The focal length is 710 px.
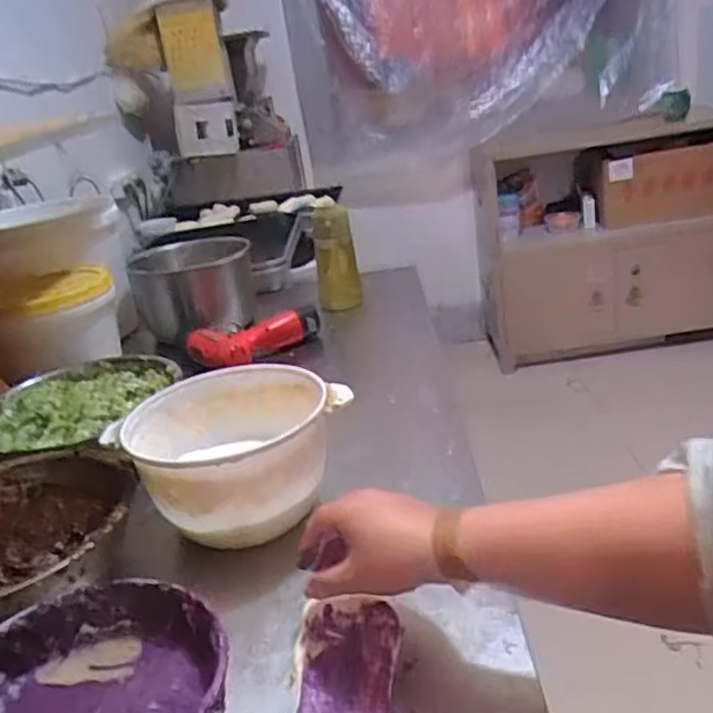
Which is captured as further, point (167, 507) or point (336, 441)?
point (336, 441)

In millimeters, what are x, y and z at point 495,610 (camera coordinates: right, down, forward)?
(105, 191, 532)

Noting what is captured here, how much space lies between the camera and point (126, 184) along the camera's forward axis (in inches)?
89.63

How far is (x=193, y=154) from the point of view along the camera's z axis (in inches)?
99.84

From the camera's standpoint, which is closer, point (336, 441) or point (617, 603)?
point (617, 603)

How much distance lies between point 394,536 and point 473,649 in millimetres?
120

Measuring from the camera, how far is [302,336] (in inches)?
43.95

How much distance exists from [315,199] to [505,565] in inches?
82.56

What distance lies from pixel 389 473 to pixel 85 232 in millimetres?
729

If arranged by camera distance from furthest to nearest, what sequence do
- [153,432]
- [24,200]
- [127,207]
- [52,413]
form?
[127,207], [24,200], [52,413], [153,432]

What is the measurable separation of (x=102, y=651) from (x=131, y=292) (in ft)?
2.906

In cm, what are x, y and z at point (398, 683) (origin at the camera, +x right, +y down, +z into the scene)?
(2.9, 22.4, 48.5)

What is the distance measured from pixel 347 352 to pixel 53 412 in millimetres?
481

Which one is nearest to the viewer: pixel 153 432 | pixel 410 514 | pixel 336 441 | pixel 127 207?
pixel 410 514

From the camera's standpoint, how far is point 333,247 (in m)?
1.278

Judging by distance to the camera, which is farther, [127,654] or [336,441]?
[336,441]

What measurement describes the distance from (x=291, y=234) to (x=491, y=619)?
1.674 meters

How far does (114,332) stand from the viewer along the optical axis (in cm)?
108.7

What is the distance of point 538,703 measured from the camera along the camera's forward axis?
0.459 meters

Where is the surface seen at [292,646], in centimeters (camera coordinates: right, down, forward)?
(-4.8, 21.8, 53.2)

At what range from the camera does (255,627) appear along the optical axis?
56.3 centimetres

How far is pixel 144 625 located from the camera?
0.500 meters

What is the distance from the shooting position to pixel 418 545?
45.3cm
